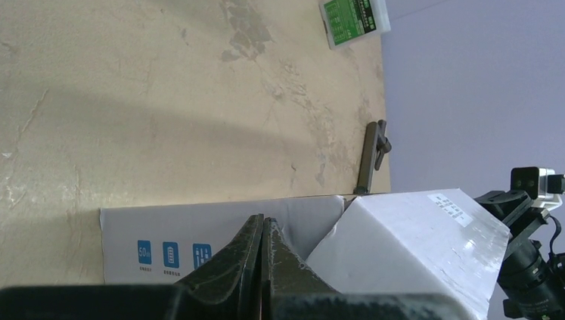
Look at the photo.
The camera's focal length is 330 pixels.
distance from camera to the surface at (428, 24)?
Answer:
The depth is 86.1 centimeters.
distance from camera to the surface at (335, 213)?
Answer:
The depth is 13.8 centimeters.
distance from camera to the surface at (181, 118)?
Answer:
The depth is 32.1 centimeters.
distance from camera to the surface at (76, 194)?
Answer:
The depth is 23.6 centimeters.
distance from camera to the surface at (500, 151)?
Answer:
The depth is 71.7 centimeters.
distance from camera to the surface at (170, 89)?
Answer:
The depth is 31.4 centimeters.
